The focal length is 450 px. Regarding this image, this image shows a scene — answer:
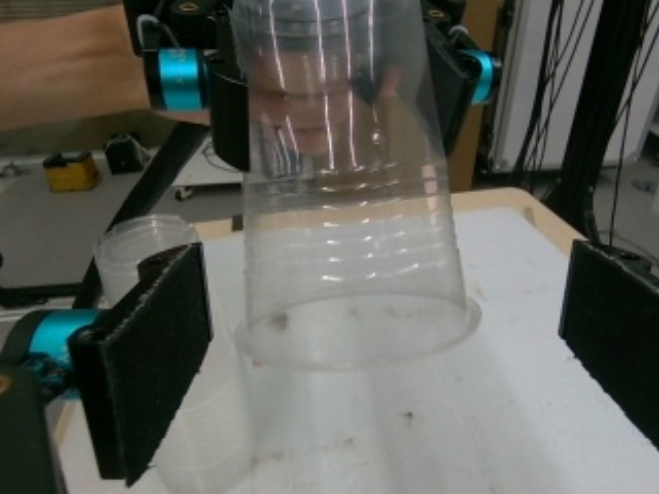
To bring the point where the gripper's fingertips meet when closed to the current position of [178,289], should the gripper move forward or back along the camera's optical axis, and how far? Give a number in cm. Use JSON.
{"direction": "back", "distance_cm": 2.8}

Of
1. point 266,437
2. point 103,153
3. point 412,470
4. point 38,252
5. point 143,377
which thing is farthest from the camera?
point 103,153

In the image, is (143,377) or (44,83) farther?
(44,83)

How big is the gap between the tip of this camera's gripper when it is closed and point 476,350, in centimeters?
31.1

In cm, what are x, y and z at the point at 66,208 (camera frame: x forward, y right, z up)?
(230.8, -135.0, 19.6)

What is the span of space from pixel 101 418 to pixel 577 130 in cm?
143.3

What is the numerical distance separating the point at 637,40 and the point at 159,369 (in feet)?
4.491

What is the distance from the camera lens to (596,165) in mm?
1266

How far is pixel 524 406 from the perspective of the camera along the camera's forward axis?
0.337 metres

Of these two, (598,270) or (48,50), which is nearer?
(598,270)

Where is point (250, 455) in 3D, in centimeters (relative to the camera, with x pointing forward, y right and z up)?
(30.4, -5.4, -14.3)

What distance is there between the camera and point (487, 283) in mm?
469

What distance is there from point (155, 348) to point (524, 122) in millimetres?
2127

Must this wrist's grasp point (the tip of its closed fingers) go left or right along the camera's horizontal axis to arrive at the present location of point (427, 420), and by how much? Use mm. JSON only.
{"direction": "right", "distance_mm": 62}

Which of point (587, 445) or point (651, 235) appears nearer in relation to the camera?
point (587, 445)

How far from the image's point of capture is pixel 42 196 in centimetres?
244.4

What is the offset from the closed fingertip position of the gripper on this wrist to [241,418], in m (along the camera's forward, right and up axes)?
(0.171, -0.066, -0.100)

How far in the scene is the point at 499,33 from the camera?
6.041ft

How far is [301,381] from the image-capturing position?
36.7 cm

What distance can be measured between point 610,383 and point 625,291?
18 mm

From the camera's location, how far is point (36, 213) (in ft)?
7.508

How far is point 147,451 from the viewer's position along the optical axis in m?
0.070

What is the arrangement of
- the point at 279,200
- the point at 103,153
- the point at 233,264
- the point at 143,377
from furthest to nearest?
the point at 103,153, the point at 233,264, the point at 279,200, the point at 143,377

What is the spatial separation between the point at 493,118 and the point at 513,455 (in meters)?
1.938

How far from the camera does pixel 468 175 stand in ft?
6.567

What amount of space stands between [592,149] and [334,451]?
48.85 inches

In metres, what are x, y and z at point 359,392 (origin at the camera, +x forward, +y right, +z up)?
(0.357, 0.024, -0.116)
